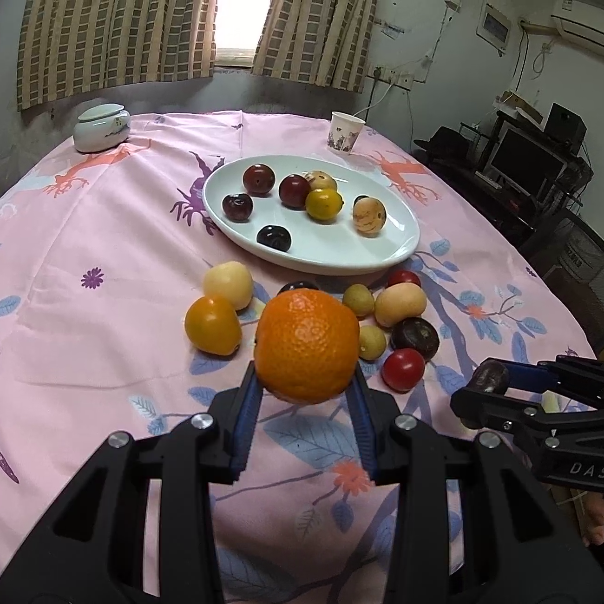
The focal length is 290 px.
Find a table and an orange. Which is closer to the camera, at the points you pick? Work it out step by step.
Table: at (70, 259), depth ≈ 21.8 cm
Orange: at (306, 345), depth ≈ 9.6 cm
Compare the depths: 9.6 < 21.8
Answer: orange
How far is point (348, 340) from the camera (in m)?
0.103
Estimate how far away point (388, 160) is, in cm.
54.8
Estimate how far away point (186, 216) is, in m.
0.287
